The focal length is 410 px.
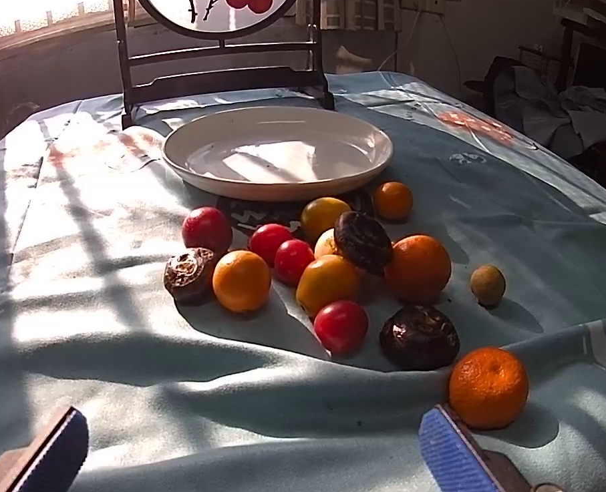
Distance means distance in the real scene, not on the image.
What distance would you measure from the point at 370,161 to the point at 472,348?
0.27 m

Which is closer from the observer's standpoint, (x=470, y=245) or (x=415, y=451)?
(x=415, y=451)

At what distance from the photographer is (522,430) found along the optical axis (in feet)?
0.58

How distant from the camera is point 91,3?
101.0cm

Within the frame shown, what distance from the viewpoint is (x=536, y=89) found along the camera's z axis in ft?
3.89

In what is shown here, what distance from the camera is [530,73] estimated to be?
118.4 centimetres

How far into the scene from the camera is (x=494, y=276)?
27.4 centimetres

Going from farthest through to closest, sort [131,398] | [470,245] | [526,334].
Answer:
[470,245]
[526,334]
[131,398]

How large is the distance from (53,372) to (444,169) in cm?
45.6

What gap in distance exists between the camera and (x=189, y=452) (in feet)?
0.58

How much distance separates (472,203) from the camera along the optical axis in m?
0.42

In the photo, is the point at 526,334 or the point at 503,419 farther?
the point at 526,334

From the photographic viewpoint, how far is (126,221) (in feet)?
1.17

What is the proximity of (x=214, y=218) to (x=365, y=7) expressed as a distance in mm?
1124

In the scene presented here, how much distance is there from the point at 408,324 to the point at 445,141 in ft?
1.24

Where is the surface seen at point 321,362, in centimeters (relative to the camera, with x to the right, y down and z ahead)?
(1.1, 6.2, 21.4)

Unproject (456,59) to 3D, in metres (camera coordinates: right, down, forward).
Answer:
(0.617, -0.742, 1.423)

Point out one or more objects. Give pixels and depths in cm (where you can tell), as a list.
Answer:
- shallow white ceramic plate (185, 161)
- light-blue clothed table (185, 468): 16.1 cm
